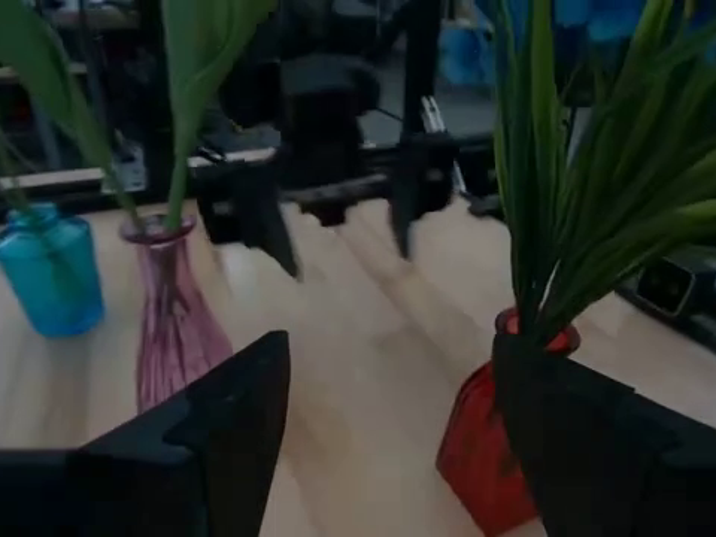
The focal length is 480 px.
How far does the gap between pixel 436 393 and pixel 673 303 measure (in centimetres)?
22.7

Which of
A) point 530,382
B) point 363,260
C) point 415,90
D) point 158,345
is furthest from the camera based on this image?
point 415,90

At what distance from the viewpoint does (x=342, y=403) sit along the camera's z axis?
329mm

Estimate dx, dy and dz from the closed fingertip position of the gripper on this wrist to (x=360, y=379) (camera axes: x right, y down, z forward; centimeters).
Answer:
(-0.8, 6.0, 24.0)

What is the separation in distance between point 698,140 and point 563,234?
2.08 inches

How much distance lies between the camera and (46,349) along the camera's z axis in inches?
14.65

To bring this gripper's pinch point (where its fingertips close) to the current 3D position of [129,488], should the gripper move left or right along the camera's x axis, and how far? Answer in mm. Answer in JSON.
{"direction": "left", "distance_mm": 30}

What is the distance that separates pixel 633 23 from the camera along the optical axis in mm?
143

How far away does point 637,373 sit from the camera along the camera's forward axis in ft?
1.180

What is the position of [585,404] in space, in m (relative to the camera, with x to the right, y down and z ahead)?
(0.034, 0.021, 0.072)

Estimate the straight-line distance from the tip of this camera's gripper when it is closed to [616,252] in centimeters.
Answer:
10.4

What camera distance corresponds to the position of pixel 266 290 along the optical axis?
45.3 cm

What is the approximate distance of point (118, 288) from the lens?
44.8cm

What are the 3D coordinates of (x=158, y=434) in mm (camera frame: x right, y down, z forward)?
(-25, 21, 61)

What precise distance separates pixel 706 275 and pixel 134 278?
501mm

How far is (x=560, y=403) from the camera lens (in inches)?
3.11

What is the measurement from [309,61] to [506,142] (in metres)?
0.191

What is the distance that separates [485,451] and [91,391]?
0.879ft

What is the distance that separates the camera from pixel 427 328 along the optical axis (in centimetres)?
40.3

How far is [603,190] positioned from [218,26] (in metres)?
0.156

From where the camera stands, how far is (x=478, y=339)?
39.2cm

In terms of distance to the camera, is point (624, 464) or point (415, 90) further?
point (415, 90)

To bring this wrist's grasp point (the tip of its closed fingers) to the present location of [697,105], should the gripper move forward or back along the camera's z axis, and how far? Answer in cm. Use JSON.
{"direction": "forward", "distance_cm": 2.8}

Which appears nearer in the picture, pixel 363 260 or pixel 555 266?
pixel 555 266

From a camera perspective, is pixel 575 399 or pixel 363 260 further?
pixel 363 260

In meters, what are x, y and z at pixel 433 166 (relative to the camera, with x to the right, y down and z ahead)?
(0.054, -0.074, 0.350)

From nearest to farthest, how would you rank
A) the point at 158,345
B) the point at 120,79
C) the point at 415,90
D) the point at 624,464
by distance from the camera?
the point at 624,464, the point at 158,345, the point at 120,79, the point at 415,90
